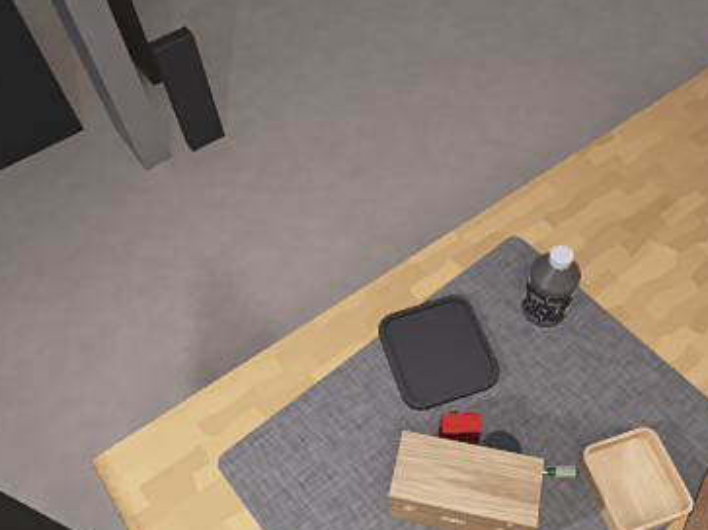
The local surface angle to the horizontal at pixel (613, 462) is 0°.
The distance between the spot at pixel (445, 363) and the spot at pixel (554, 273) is 0.200 m.
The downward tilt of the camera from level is 57°.
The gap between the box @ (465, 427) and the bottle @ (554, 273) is 0.190 m.
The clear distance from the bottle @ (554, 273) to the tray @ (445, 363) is 0.070 m.
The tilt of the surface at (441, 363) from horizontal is 0°.
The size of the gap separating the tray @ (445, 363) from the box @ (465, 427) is 0.035 m.
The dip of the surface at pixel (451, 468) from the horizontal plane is 0°.
